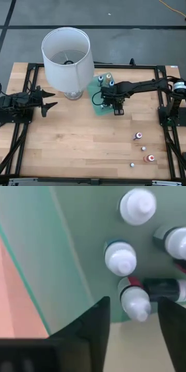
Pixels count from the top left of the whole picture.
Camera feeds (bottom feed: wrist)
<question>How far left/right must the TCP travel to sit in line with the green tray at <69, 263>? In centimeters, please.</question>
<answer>4.5 cm to the left</answer>
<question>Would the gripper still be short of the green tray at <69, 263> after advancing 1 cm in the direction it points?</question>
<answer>yes</answer>
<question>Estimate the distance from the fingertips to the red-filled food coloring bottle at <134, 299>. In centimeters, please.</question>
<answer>1.1 cm</answer>
